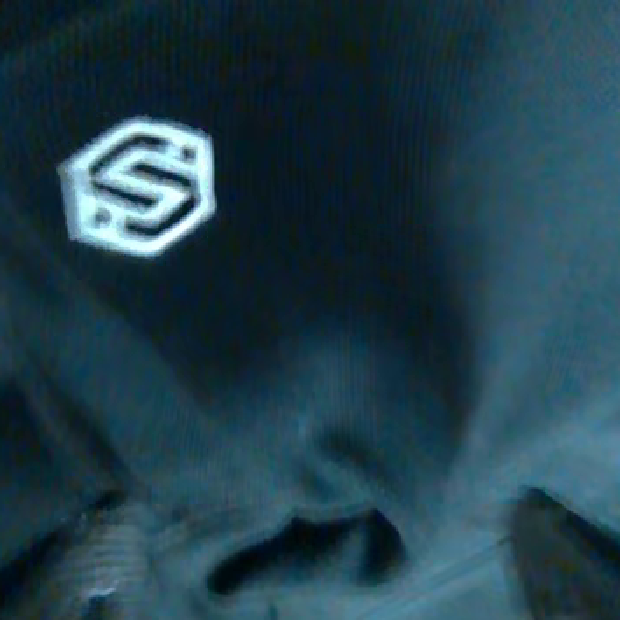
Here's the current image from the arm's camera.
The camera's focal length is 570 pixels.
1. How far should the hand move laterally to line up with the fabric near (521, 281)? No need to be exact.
right by 5 centimeters
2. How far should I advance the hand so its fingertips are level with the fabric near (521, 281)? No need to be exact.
about 6 centimeters
